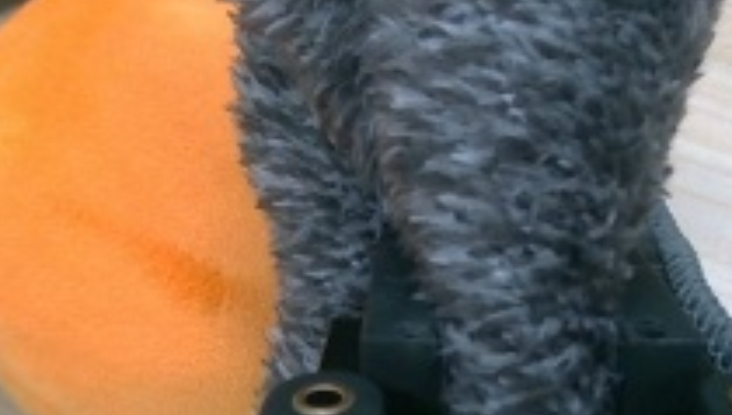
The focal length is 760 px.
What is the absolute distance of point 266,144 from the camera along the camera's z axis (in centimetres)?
9.1

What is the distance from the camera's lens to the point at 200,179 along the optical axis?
0.363ft

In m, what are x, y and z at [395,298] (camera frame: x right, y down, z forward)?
(0.003, 0.010, 0.080)

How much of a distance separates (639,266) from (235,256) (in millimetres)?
54

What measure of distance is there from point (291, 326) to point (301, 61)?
0.106ft

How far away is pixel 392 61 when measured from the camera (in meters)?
0.075

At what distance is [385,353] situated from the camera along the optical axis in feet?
0.243

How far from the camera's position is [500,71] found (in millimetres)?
72

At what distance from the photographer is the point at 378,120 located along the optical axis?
78 mm

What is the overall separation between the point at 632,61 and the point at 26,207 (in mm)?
81

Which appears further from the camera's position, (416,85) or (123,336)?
(123,336)

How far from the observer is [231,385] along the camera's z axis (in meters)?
0.105

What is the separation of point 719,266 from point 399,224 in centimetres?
15.9

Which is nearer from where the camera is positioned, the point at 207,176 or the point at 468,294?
the point at 468,294

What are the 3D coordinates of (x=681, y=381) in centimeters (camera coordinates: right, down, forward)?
(3.2, 1.8, 7.4)

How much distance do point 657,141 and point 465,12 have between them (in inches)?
0.95

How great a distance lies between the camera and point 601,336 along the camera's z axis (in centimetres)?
7.6

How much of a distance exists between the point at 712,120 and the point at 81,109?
0.624 feet

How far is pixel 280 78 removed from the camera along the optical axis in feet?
0.291

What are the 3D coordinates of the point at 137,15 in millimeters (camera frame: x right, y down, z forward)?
(-36, -30, 124)
